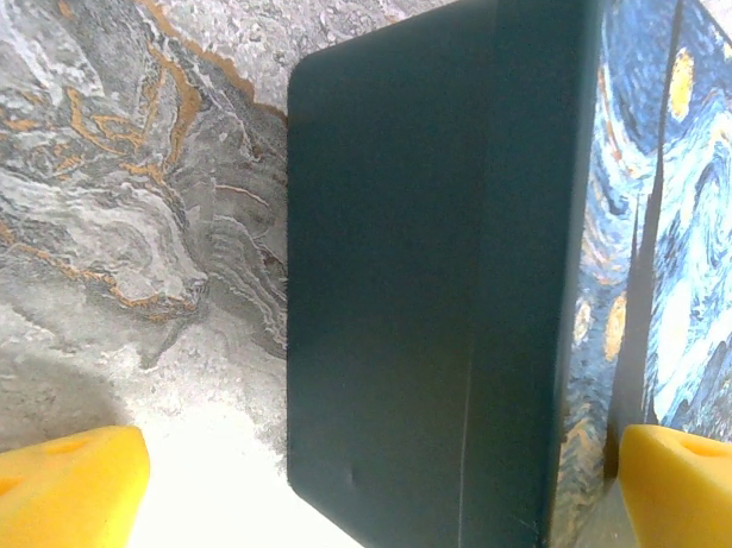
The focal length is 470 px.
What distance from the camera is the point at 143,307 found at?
0.099 meters

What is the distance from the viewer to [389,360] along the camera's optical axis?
92mm

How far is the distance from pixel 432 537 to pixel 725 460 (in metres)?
0.051

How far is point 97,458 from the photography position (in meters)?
0.080

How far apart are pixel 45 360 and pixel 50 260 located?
19 millimetres

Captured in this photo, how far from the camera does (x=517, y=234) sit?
2.71 inches

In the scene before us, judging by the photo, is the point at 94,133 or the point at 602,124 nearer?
the point at 602,124

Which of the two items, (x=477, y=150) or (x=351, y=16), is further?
(x=351, y=16)

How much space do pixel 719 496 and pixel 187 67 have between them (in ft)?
0.396

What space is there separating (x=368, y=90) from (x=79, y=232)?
0.062 m

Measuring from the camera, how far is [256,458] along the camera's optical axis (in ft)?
0.400

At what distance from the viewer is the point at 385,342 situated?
0.093 m

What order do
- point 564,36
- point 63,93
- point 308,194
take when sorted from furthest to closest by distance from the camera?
point 308,194
point 63,93
point 564,36

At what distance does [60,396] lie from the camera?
0.090m

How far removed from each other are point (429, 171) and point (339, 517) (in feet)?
0.273

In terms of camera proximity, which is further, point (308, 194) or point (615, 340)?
point (308, 194)

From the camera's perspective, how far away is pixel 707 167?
0.346 feet

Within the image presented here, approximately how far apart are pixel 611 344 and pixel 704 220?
5.7 cm

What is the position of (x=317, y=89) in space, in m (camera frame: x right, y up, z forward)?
(-0.011, 0.041, 0.105)

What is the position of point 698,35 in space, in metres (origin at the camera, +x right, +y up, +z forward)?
(0.063, 0.046, 0.088)

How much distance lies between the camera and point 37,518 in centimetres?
6.7

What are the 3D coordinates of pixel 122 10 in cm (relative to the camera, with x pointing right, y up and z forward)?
(-4.7, 5.0, 8.9)

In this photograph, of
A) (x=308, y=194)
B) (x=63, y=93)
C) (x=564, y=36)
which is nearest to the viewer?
(x=564, y=36)
